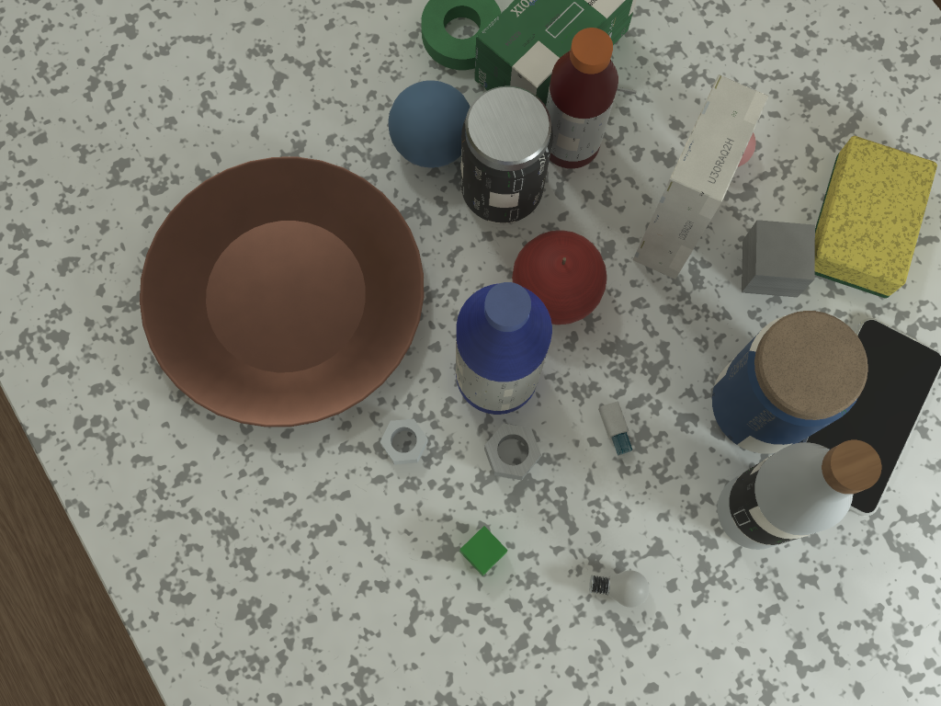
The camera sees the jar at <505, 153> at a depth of 84 cm.
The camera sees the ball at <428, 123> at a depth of 90 cm.
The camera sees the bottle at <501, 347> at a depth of 76 cm.
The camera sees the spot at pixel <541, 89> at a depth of 91 cm.
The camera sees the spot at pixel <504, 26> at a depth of 91 cm.
